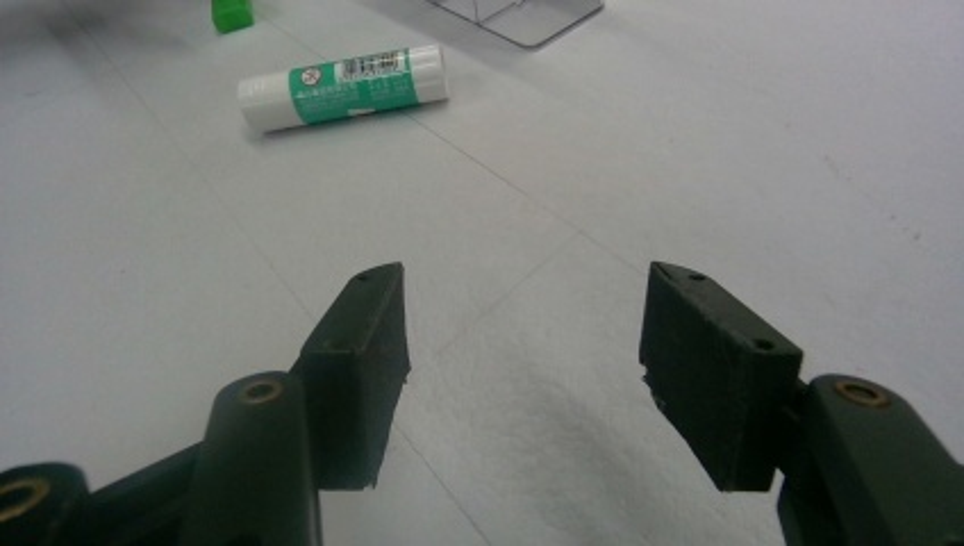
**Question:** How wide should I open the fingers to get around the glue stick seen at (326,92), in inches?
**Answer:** 0.9

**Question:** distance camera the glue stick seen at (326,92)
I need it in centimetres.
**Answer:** 22.4

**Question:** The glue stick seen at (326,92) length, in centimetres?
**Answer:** 9.4

